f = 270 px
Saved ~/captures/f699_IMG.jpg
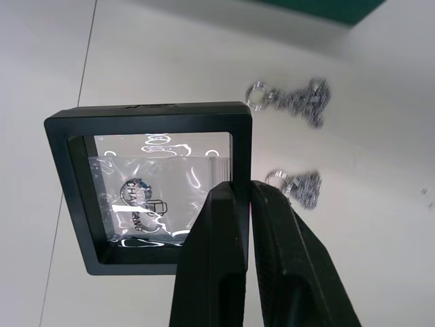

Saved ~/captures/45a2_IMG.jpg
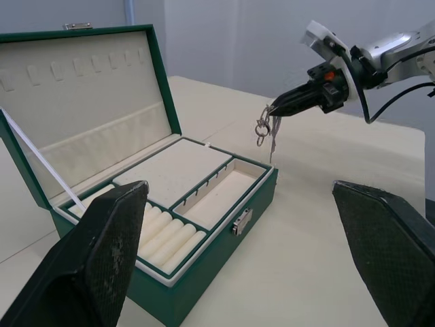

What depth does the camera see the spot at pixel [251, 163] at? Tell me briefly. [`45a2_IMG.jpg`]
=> 14.7 in or so.
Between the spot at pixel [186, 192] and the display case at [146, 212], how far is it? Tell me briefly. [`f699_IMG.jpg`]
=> Estimated: 0.9 in.
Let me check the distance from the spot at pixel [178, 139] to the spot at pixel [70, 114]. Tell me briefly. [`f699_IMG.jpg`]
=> Close to 1.6 in.
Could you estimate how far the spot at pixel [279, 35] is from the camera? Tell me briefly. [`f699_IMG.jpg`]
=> Somewhere near 8.0 in.
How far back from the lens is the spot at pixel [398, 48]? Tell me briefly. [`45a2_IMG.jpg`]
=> Approximately 12.6 in.
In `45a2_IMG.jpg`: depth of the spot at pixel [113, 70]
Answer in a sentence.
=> The camera is 13.3 in from the spot at pixel [113, 70].
